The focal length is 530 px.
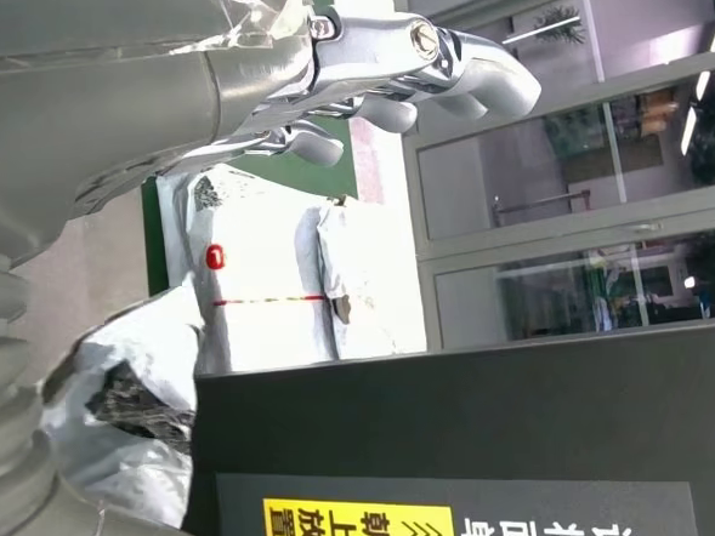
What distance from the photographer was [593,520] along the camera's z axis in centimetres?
16.5

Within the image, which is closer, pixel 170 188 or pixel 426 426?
pixel 426 426

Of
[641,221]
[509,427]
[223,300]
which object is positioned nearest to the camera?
[509,427]

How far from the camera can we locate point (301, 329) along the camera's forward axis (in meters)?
0.419

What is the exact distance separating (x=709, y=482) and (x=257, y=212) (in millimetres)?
339

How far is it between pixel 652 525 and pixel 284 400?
0.144m

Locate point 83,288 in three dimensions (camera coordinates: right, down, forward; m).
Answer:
(-0.153, 0.011, 0.302)

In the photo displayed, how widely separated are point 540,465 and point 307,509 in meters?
0.101

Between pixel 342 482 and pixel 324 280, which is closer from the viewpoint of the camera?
pixel 342 482

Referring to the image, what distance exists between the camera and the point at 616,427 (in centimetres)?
16.2

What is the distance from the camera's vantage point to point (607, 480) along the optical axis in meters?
0.163

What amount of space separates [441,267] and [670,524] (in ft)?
7.837

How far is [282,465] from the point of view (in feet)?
0.746

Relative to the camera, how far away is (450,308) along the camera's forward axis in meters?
2.535

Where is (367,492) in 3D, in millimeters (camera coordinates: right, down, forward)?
(4, 88, 206)

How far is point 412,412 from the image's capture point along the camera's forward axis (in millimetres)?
198

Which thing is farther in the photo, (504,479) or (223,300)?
(223,300)

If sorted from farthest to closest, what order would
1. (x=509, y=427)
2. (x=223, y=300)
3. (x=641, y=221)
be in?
(x=641, y=221) > (x=223, y=300) > (x=509, y=427)

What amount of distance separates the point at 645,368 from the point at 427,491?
0.089 m

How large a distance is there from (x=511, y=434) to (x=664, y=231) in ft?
7.409

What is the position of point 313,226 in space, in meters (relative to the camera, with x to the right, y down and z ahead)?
(-0.037, -0.037, 0.459)

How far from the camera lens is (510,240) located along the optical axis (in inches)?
93.08

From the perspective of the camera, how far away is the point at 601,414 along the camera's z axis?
0.165 m
